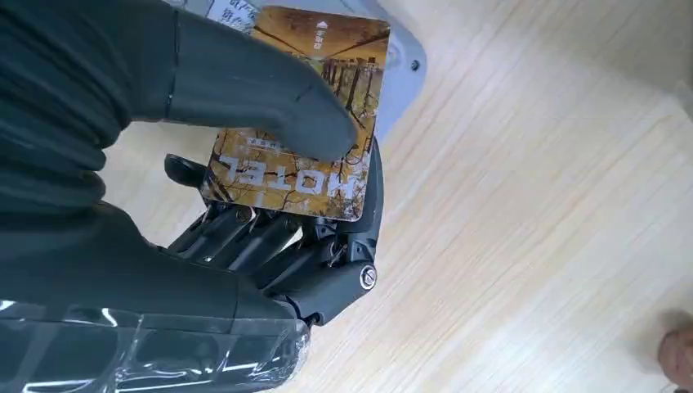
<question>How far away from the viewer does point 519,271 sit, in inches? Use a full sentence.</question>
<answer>The distance from the camera to point 519,271 is 10.9 inches.</answer>
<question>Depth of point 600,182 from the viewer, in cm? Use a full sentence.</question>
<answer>Point 600,182 lies at roughly 25.7 centimeters from the camera.</answer>
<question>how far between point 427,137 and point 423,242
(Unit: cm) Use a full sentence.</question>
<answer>The actual distance between point 427,137 and point 423,242 is close to 7.4 centimeters.</answer>
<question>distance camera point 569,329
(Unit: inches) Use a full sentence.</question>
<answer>From the viewpoint of this photo, point 569,329 is 12.4 inches away.</answer>
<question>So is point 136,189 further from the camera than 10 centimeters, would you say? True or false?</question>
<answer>True.</answer>
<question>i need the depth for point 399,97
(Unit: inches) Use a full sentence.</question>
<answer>Looking through the camera, point 399,97 is about 7.3 inches away.</answer>
